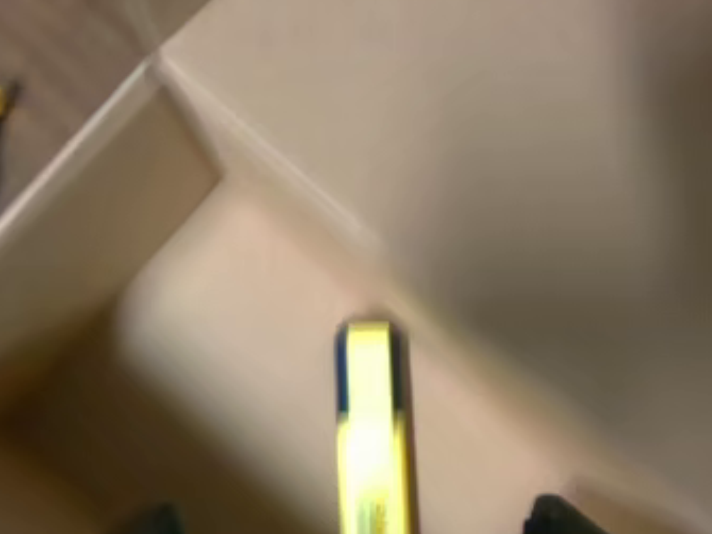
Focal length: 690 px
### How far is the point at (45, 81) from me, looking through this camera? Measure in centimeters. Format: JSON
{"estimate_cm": 27.8}

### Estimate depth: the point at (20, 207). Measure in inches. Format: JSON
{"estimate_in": 6.8}

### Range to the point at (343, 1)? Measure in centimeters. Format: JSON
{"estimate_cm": 18.4}

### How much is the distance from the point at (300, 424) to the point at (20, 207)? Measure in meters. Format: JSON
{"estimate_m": 0.132}

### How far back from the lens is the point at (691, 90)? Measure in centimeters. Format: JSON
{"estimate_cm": 18.3}

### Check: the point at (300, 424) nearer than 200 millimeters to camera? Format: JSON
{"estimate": false}

